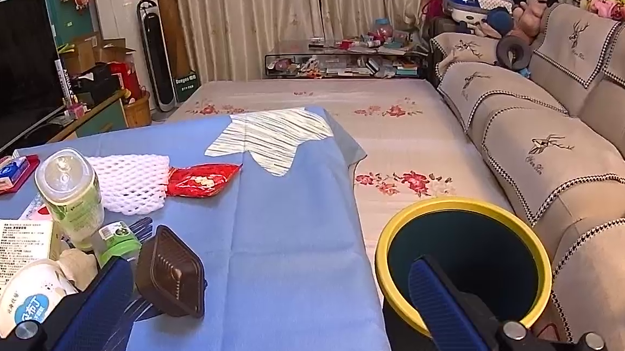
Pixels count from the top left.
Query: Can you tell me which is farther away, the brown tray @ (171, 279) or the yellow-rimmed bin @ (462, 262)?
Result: In this photo, of the brown tray @ (171, 279) and the yellow-rimmed bin @ (462, 262), the more distant one is the yellow-rimmed bin.
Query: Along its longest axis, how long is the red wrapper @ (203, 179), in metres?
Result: Lengthwise, the red wrapper @ (203, 179) comes in at around 0.085 m.
